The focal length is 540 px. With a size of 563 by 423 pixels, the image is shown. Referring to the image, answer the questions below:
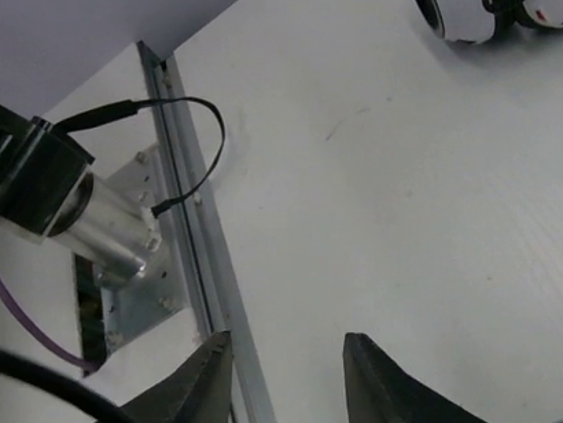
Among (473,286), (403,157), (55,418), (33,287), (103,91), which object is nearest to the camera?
(473,286)

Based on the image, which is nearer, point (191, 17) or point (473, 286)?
point (473, 286)

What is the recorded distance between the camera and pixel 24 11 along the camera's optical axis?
62.1 centimetres

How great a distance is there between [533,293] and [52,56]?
60.0 centimetres

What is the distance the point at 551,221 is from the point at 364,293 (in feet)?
0.399

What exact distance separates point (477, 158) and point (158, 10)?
1.478 feet

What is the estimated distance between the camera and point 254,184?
1.516 ft

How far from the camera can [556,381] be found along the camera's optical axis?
26.9 centimetres

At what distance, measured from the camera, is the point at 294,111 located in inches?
18.87

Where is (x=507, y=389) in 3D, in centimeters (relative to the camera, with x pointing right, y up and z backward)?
(12.2, -9.5, -27.9)

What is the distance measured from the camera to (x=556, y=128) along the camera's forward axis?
1.118 feet

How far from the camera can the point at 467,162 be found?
1.191 ft

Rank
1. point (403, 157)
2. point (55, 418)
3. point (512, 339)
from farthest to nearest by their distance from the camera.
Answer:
point (55, 418)
point (403, 157)
point (512, 339)

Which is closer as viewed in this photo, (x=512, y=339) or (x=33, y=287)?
(x=512, y=339)

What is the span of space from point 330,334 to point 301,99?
22.1 cm

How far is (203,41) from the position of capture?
0.616 meters

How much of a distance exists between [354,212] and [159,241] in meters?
0.177

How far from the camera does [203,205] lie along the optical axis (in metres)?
0.483

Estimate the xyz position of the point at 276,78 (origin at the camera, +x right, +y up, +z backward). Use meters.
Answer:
(-0.004, 0.122, -0.515)

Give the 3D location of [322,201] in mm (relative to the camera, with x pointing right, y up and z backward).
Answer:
(31, 7, -413)

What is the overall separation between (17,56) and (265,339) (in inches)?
19.28

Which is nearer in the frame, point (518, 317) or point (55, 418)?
point (518, 317)

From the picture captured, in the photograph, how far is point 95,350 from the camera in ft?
1.512
